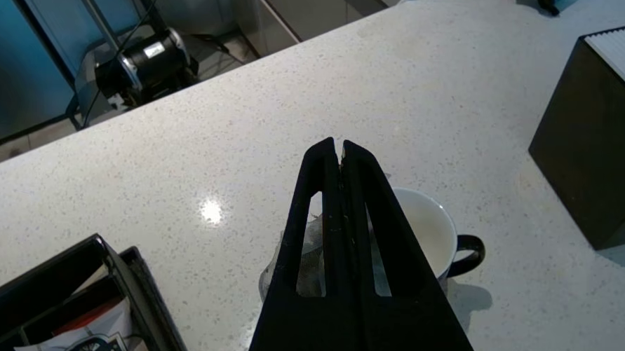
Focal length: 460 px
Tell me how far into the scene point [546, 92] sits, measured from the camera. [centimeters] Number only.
55.9
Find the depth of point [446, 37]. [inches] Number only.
25.0
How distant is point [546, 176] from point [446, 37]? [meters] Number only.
0.253
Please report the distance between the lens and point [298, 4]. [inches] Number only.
45.7
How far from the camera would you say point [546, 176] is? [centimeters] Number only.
48.3
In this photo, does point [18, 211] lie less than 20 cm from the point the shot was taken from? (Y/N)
N
